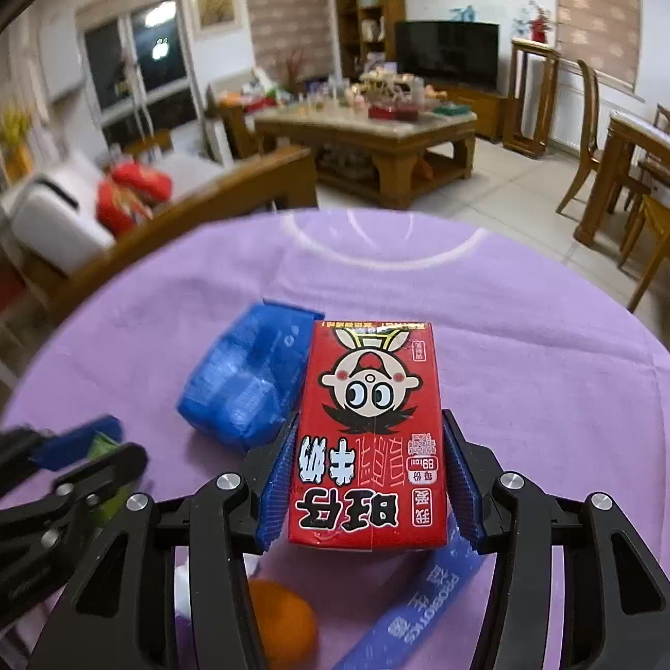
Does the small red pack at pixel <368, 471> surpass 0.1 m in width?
no
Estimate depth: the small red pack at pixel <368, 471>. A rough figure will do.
4 in
